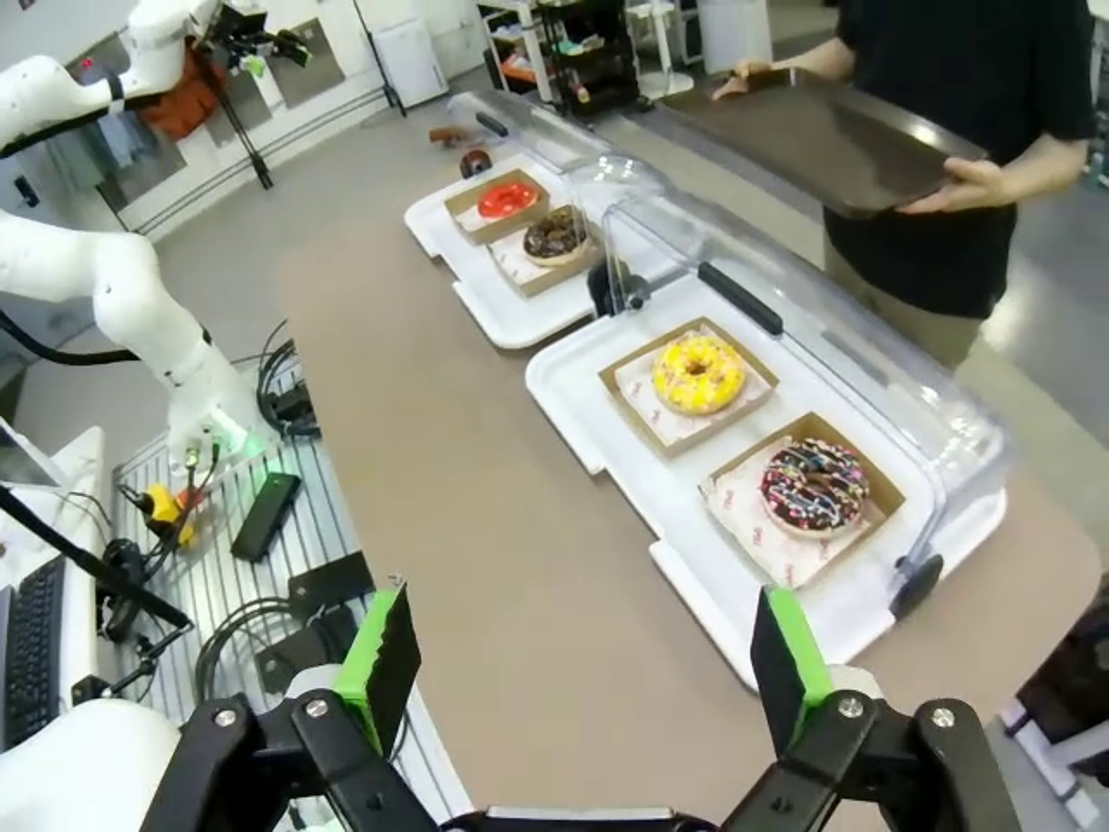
The estimated distance from the cardboard box @ (x=759, y=377) to the sprinkled donut @ (x=815, y=486) is 155mm.
To grasp the yellow donut @ (x=699, y=371), the gripper must open about 93mm.
In this image, the depth of the sprinkled donut @ (x=815, y=486) is roughly 512mm.
Side to side, the width of the cardboard box @ (x=759, y=377) is about 149mm.
